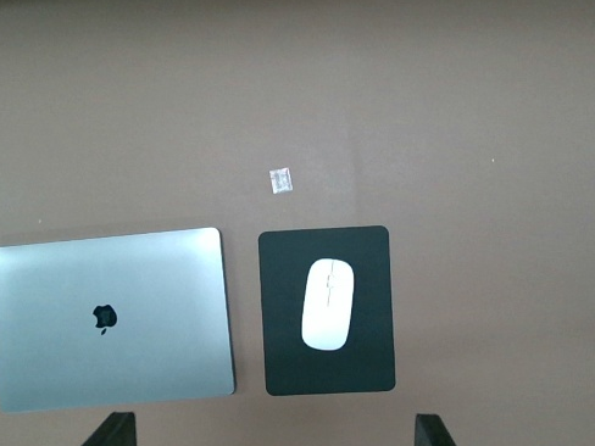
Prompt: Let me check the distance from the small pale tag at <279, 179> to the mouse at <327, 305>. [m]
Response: 0.167 m.

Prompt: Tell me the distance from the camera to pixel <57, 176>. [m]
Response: 0.611 m.

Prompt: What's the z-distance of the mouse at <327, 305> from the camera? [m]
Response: 0.570 m.

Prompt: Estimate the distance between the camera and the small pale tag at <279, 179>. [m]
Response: 0.597 m.

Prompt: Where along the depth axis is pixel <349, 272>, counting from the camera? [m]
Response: 0.583 m.

